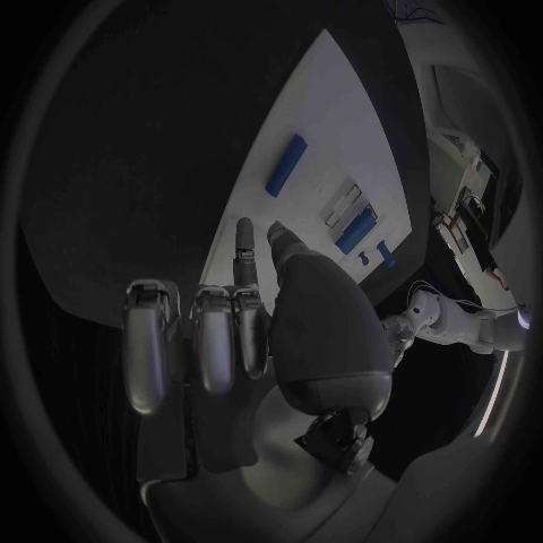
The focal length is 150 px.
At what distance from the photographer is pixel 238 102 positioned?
0.092m

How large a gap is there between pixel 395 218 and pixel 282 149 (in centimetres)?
25.3

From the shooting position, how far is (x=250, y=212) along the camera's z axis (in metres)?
0.164

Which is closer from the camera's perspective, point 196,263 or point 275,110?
point 275,110

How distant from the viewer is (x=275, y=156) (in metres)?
0.129

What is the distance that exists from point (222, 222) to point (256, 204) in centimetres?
4.2

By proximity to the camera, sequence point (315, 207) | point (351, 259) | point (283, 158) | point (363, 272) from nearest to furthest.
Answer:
point (283, 158) → point (315, 207) → point (351, 259) → point (363, 272)

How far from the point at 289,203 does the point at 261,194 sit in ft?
0.113

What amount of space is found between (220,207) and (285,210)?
76mm

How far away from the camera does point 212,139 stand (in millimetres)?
108

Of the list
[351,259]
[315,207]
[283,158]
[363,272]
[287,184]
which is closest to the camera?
[283,158]

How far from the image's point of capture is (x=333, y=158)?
0.457 feet

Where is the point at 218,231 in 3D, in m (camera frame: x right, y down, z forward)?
(-0.058, -0.038, 0.173)

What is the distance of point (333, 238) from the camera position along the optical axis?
8.27 inches

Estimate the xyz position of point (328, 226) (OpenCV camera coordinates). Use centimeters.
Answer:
(8.7, -5.1, 20.5)

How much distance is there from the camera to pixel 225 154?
0.120 m

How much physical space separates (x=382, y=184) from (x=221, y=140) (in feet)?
0.713

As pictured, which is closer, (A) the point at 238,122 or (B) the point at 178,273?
(A) the point at 238,122

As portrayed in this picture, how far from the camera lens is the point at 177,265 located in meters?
0.193

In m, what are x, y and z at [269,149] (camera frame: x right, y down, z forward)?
(0.002, -0.089, 0.123)

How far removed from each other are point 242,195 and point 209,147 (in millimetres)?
51

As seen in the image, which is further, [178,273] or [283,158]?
[178,273]

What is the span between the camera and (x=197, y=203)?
0.144m
